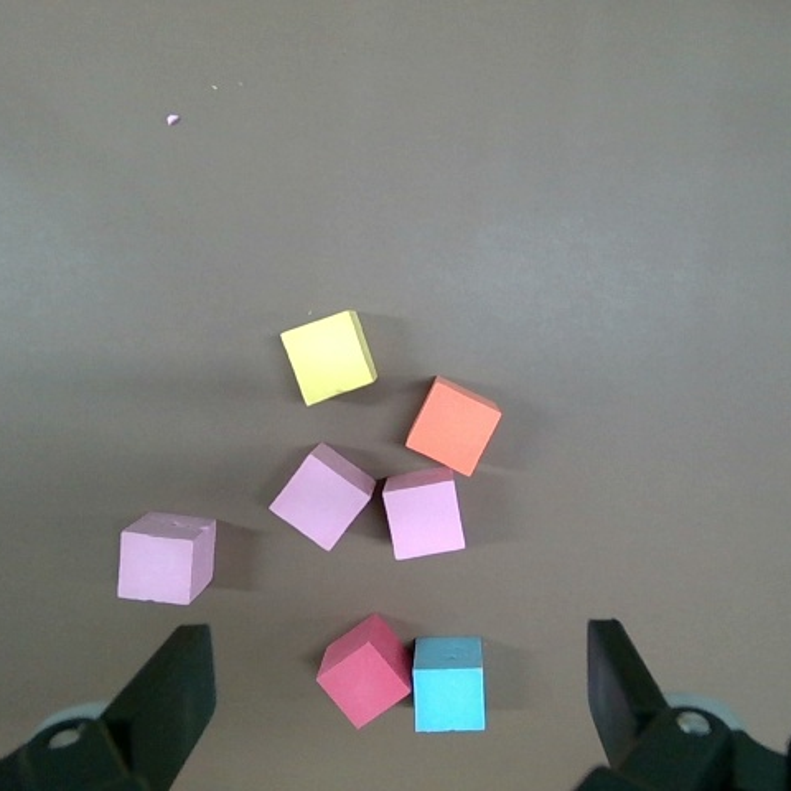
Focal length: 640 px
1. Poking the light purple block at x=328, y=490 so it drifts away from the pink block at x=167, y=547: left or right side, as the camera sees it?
left
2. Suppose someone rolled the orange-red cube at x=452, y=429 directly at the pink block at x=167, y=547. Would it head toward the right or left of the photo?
left
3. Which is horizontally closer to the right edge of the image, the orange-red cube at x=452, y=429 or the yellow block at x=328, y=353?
the orange-red cube
